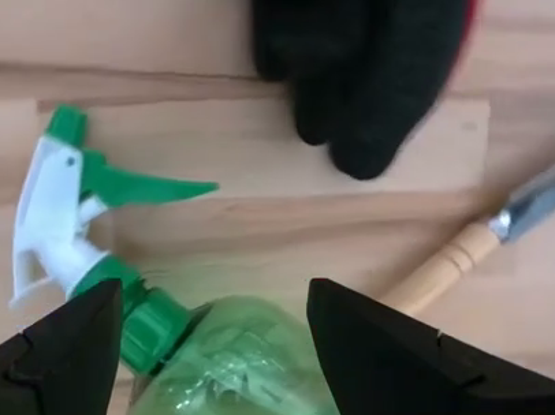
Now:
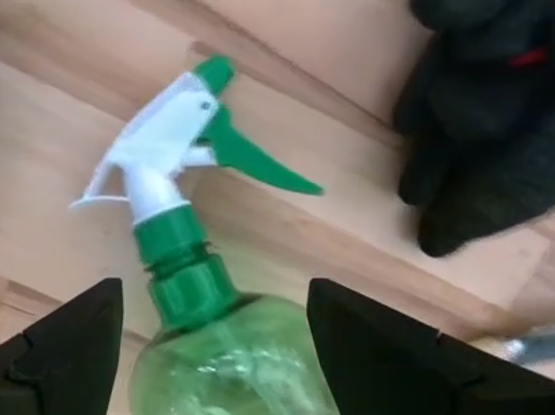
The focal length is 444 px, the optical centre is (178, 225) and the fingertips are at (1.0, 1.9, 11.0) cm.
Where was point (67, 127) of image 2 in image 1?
out of view
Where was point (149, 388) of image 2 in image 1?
out of view
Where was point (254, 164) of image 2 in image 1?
[145, 190]
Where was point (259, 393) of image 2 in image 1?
[251, 400]
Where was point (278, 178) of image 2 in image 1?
[172, 193]
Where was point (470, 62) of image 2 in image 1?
out of view
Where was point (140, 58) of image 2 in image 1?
[3, 142]
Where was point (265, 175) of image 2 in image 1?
[160, 196]
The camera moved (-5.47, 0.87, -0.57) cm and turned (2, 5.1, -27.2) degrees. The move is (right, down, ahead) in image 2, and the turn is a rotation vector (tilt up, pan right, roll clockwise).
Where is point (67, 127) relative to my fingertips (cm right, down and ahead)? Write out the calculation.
Match in image 1: out of view, so can't triangulate
Estimated depth ≈ 20.1 cm
Right of the camera = (x - centre x) * depth / focal length = (67 - 178) * 20.1 / 444 = -5.0 cm
Down from the camera = (y - centre y) * depth / focal length = (127 - 225) * 20.1 / 444 = -4.4 cm
Offset = (right, down, depth) - fingertips = (-5.0, -4.4, 20.1) - (1.0, 1.9, 11.0) = (-6.0, -6.3, 9.1) cm
If I closed now, would that point be between the fingertips? no
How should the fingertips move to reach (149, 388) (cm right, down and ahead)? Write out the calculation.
Match in image 1: out of view, so can't triangulate
Estimated depth ≈ 16.4 cm
Right of the camera = (x - centre x) * depth / focal length = (149 - 178) * 16.4 / 444 = -1.1 cm
Down from the camera = (y - centre y) * depth / focal length = (388 - 225) * 16.4 / 444 = 6.0 cm
Offset = (right, down, depth) - fingertips = (-1.1, 6.0, 16.4) - (1.0, 1.9, 11.0) = (-2.1, 4.1, 5.4) cm
If I closed now, would that point be between the fingertips? no
